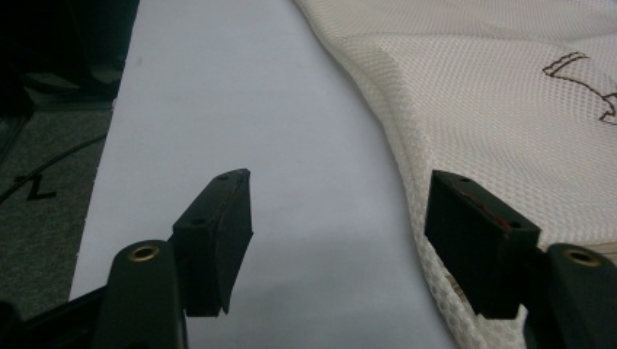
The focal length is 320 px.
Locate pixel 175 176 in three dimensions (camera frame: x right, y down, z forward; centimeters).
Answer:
(-6.4, 0.1, 15.2)

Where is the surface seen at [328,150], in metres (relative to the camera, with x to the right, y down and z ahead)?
(0.012, -0.013, 0.174)

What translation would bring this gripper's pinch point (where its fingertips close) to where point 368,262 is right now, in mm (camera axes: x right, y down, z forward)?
(15, 30, 19)

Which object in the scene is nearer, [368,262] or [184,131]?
[368,262]

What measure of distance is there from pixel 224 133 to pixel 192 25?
0.136m

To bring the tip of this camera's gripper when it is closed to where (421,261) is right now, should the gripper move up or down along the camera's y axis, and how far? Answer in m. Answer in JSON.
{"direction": "down", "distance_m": 0.030}

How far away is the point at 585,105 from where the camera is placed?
218mm

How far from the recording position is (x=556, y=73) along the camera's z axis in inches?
9.17

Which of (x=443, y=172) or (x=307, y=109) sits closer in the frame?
(x=443, y=172)

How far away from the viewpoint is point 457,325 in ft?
0.381

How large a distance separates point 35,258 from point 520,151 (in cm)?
93.6

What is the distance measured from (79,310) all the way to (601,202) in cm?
21.8

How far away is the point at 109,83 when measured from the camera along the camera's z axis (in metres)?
1.007

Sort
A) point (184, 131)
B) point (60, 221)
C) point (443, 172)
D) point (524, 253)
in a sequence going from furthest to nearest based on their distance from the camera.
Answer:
point (60, 221) → point (184, 131) → point (443, 172) → point (524, 253)

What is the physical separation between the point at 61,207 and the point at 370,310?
3.095 ft

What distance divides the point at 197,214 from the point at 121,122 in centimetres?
13.3

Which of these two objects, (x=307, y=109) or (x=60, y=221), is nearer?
(x=307, y=109)

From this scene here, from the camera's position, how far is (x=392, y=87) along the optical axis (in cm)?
18.7

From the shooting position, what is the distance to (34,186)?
82.9cm

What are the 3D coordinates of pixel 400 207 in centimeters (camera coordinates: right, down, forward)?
(4.5, 1.6, 15.2)

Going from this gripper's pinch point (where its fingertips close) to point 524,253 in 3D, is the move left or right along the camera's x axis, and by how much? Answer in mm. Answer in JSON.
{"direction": "right", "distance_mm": 36}

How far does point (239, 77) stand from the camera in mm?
213

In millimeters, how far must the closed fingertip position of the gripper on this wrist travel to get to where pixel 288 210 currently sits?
39

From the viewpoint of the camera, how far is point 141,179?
149 millimetres

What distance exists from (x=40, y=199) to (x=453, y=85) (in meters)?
0.994

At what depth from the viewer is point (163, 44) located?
23.3 cm

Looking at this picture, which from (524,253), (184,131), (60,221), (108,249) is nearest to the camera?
(524,253)
